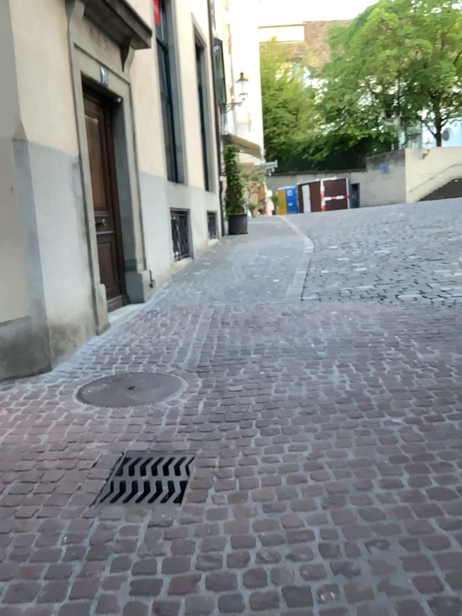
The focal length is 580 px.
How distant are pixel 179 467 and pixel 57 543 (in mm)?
725

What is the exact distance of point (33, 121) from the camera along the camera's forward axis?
4180mm

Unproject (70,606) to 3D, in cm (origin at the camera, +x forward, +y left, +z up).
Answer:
(187, 50, -94)

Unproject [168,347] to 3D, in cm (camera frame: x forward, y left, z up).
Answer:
(481, 51, -32)

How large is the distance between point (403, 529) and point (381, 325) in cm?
289

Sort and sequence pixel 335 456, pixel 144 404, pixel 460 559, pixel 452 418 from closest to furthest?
1. pixel 460 559
2. pixel 335 456
3. pixel 452 418
4. pixel 144 404

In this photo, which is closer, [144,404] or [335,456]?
[335,456]

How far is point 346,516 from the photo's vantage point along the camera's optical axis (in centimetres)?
224

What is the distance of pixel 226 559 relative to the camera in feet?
6.69

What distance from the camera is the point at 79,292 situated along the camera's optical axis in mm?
4896

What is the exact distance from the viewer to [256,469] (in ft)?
8.86

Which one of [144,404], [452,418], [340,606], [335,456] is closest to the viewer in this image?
[340,606]

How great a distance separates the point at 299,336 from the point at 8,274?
2.32 m

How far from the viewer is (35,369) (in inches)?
170

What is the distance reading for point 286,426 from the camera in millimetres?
3151

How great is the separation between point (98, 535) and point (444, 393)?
6.79 ft

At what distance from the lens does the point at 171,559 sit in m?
2.07

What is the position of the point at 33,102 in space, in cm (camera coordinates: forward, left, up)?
(418, 144, 149)

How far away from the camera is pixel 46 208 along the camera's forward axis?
14.7 ft

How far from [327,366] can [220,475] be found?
1.58 meters

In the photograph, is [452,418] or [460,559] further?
[452,418]

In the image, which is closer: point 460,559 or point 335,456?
point 460,559

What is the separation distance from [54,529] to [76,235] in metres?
3.05
